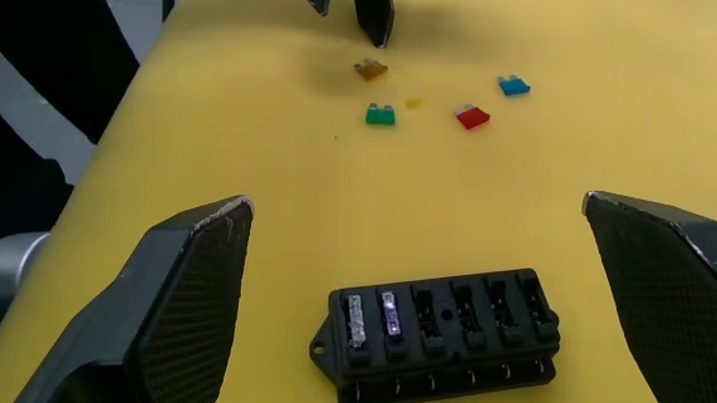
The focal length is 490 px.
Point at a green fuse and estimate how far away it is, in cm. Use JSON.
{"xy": [379, 116], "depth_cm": 31.4}
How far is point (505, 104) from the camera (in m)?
0.337
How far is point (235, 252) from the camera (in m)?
0.092
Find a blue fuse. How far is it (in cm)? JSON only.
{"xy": [514, 87], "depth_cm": 34.5}
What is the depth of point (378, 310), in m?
0.207
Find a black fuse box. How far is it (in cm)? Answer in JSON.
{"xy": [413, 342], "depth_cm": 19.8}
